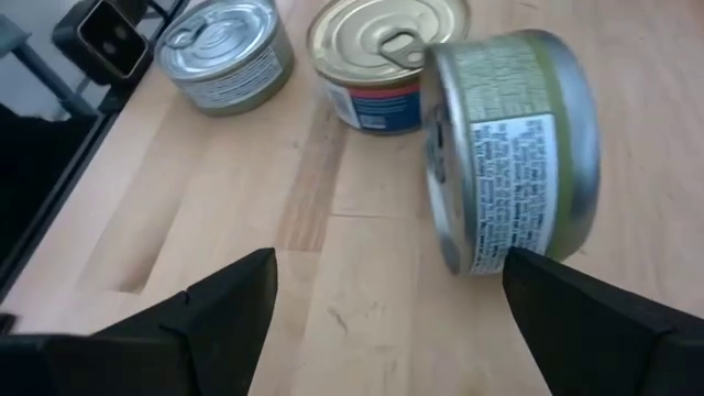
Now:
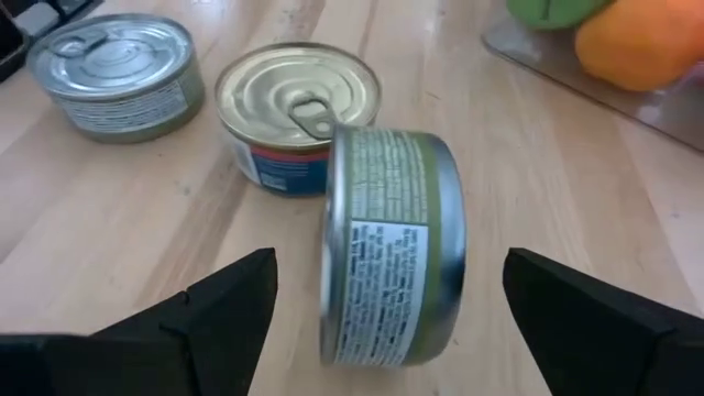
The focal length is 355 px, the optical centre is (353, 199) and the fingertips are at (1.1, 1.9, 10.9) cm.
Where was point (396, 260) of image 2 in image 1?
[524, 153]
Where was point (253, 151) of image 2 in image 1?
[351, 94]
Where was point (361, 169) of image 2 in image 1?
[470, 75]
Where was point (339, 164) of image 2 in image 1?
[446, 75]
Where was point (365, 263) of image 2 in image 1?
[493, 161]
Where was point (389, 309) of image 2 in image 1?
[524, 204]
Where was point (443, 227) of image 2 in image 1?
[569, 114]
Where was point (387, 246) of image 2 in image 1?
[513, 141]
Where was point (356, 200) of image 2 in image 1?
[472, 104]
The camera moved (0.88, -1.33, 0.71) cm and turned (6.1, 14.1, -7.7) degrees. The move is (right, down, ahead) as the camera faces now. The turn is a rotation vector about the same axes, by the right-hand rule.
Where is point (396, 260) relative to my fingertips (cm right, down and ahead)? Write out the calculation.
Match in image 1: (524, 153)
Lens distortion: small
With the camera's turn undone = (524, 153) rotated by (-6.1, -14.1, 7.7) degrees = (427, 209)
Parallax in y = 209 - 260 = -51 px
Pixels from centre = 209 - 199 = 10 px
Depth = (focal length * move down - pixels from centre * move ahead) / parallax = (355 * (-1.33) - 10 * 0.71) / (-51) = (-472.15 - 7.1) / (-51) = -479.25 / (-51) = 9.4 cm
Right of the camera = (x - centre x) * depth / focal length = (396 - 353) * 9.4 / 355 = 1.1 cm
Down from the camera = (y - centre y) * depth / focal length = (260 - 199) * 9.4 / 355 = 1.6 cm
Offset = (right, down, depth) - fingertips = (1.1, 1.6, 9.4) - (1.1, 1.9, 10.9) = (0.0, -0.3, -1.5) cm
Between the fingers? yes
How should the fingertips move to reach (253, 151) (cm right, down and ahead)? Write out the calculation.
Match in image 1: (351, 94)
Lens distortion: small
With the camera's turn undone = (351, 94) rotated by (-6.1, -14.1, 7.7) degrees = (275, 127)
Parallax in y = 127 - 151 = -24 px
Pixels from centre = 127 - 199 = -72 px
Depth = (focal length * move down - pixels from centre * move ahead) / parallax = (355 * (-1.33) - (-72) * 0.71) / (-24) = (-472.15 - (-51.12)) / (-24) = -421.03 / (-24) = 17.5 cm
Right of the camera = (x - centre x) * depth / focal length = (253 - 353) * 17.5 / 355 = -4.9 cm
Down from the camera = (y - centre y) * depth / focal length = (151 - 199) * 17.5 / 355 = -2.4 cm
Offset = (right, down, depth) - fingertips = (-4.9, -2.4, 17.5) - (1.1, 1.9, 10.9) = (-6.0, -4.3, 6.6) cm
Between the fingers? no
